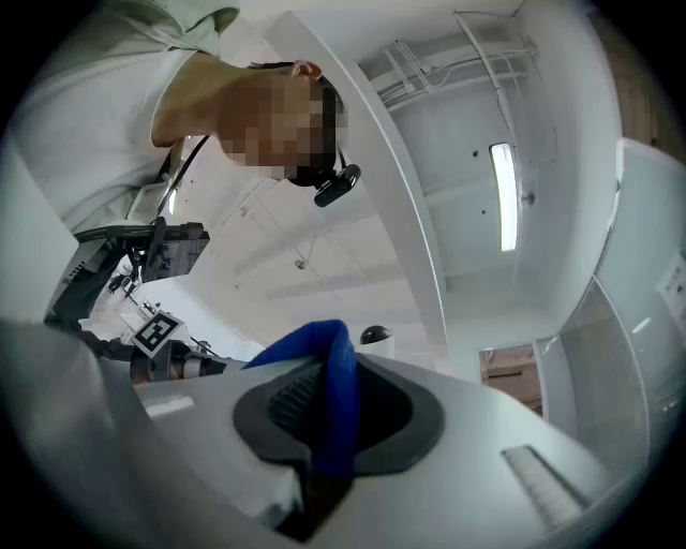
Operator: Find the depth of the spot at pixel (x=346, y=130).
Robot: It's 665 millimeters away.
